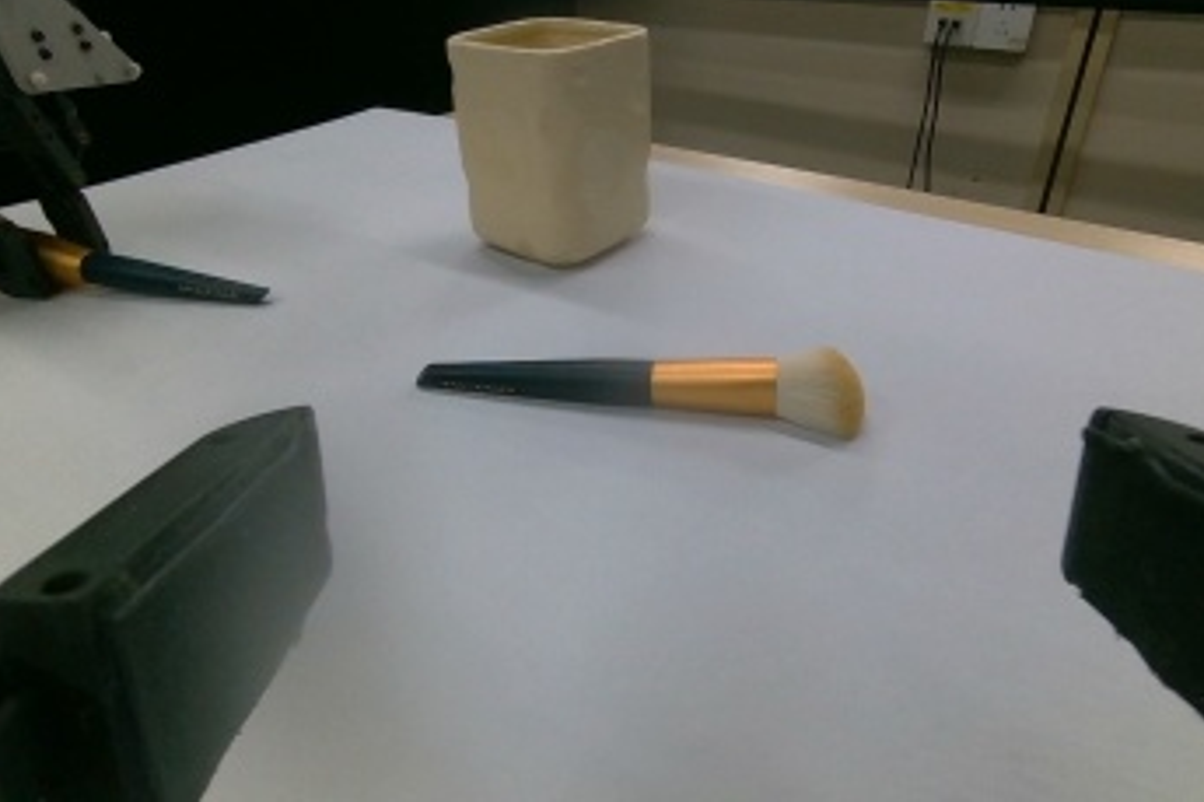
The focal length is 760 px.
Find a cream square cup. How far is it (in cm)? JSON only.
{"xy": [551, 78], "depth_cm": 34.2}
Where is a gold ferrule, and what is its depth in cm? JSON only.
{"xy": [726, 386], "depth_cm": 28.1}
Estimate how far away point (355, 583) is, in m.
0.223
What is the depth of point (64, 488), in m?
0.260
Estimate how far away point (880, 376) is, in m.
0.308
